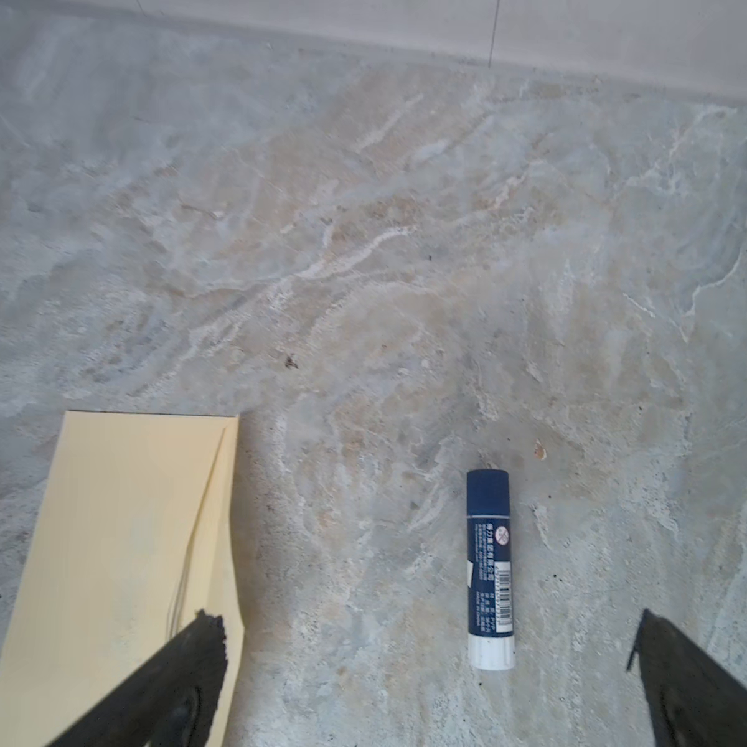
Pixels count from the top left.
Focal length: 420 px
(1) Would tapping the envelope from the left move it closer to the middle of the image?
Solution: yes
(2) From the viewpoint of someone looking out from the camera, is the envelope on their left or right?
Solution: left
